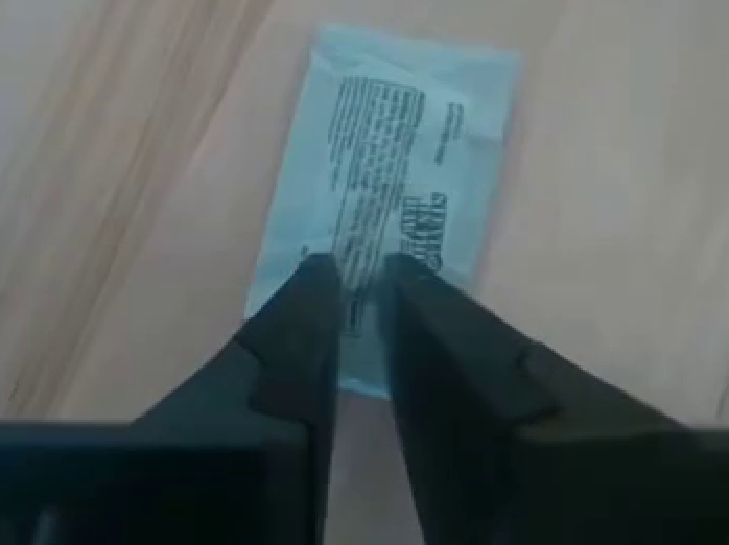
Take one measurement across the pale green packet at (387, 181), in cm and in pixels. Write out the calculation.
Actual size ≈ 4.9 cm
Edge pixels: (340, 374), (422, 40)
Size in pixels = √((422 − 340)² + (374 − 40)²) = 344 px
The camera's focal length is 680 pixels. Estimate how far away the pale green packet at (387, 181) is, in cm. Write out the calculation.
Depth = focal length × actual size ÷ size in pixels = 680 × 4.9 ÷ 344 = 9.7 cm
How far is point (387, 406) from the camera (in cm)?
9.2
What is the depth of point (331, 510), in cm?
9.1
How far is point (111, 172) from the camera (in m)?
0.099
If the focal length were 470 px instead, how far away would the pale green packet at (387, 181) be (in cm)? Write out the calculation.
Depth = focal length × actual size ÷ size in pixels = 470 × 4.9 ÷ 344 = 6.7 cm
